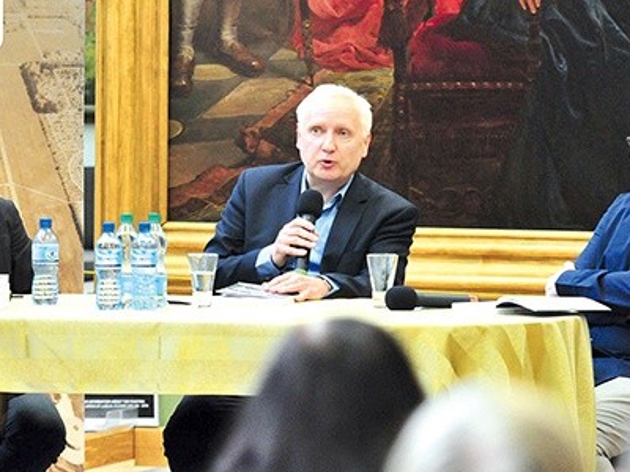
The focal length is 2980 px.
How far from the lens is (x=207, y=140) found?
1345cm

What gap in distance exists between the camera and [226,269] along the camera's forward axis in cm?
952

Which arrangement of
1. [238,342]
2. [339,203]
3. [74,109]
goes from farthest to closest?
1. [74,109]
2. [339,203]
3. [238,342]

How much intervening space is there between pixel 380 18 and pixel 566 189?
3.69ft

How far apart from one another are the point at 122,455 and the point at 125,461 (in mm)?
50

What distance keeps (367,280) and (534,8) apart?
12.2ft

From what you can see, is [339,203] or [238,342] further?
[339,203]

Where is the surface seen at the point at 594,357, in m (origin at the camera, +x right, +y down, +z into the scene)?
(0.88, 0.38, 9.36)

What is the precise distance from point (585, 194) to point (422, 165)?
752mm

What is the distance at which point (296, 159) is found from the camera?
13318 mm

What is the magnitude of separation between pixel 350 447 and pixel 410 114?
996 cm

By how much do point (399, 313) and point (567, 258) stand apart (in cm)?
463

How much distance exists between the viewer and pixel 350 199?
9643 mm

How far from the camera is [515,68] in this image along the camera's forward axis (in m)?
13.0

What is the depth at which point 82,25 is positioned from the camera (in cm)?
1149

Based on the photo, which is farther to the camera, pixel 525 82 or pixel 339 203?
pixel 525 82

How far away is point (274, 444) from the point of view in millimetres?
3188

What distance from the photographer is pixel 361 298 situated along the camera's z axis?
924cm

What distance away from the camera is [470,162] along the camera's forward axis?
1311 centimetres

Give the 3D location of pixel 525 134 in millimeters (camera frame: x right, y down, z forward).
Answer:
(917, -443, 12999)

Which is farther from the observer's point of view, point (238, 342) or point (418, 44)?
point (418, 44)

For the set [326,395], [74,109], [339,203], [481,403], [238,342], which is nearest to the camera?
[481,403]

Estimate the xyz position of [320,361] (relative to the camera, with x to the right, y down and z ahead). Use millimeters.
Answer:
(6, 138, 3277)
